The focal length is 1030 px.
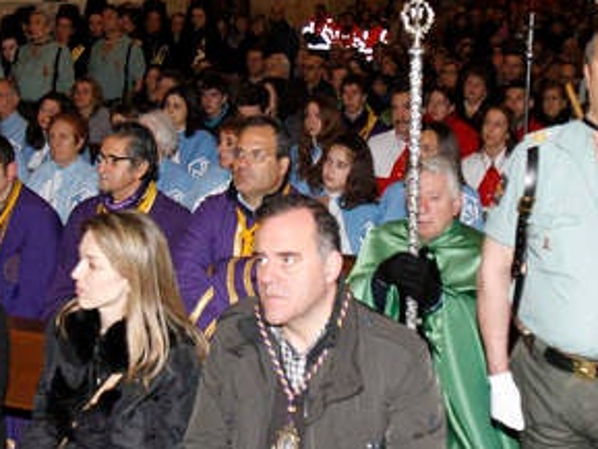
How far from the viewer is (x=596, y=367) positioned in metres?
2.88

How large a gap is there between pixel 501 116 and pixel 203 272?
3.04 metres

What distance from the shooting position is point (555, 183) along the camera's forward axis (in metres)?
2.93

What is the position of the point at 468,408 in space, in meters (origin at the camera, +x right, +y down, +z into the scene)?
(0.56, 0.60, 3.40)

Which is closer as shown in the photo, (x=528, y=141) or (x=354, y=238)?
(x=528, y=141)

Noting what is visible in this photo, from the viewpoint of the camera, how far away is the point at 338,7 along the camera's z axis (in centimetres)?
2046

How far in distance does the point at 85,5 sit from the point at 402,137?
713 cm

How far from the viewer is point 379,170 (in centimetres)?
669

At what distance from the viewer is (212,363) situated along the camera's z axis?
275cm

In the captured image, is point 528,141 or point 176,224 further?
point 176,224

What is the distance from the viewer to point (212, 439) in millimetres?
2733

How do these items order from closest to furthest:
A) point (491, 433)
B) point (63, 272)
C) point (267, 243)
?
point (267, 243) < point (491, 433) < point (63, 272)

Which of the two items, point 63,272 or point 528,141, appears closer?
point 528,141

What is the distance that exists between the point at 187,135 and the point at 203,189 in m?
0.83

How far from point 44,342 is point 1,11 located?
8.42 m

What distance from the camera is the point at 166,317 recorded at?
120 inches

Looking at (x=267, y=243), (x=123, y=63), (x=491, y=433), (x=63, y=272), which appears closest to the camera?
(x=267, y=243)

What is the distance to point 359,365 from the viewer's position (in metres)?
2.62

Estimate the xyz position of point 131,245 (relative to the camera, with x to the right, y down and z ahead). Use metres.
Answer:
(-0.49, 0.06, 3.00)

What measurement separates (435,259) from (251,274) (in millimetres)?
795

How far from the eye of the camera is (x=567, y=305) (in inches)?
114

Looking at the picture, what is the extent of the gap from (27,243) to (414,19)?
214 centimetres

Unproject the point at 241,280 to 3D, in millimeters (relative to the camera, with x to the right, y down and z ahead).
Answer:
(-229, 220, 4070)
